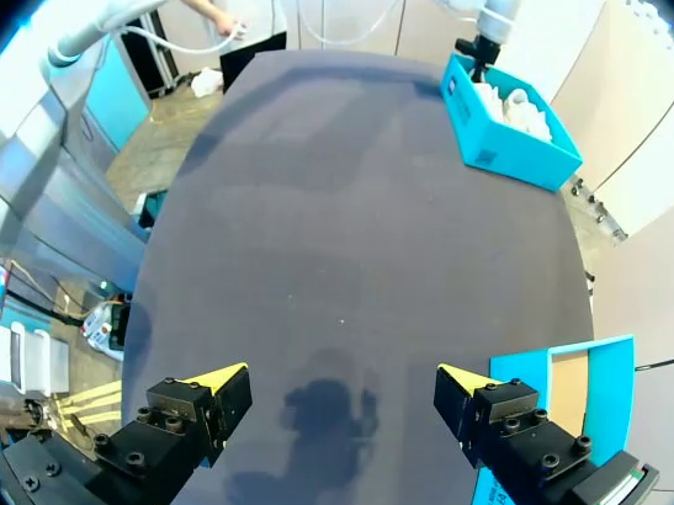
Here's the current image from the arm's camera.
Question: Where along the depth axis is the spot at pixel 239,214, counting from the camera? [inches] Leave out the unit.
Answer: 17.6

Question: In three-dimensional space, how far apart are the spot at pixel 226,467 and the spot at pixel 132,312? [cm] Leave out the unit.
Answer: 32.1

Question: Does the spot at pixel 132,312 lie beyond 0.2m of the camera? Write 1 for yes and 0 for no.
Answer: 1

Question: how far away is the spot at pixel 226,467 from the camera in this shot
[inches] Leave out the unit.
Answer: 10.6

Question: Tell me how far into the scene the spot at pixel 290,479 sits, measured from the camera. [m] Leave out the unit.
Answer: 0.269

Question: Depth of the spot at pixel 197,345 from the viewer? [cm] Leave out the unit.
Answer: 35.1

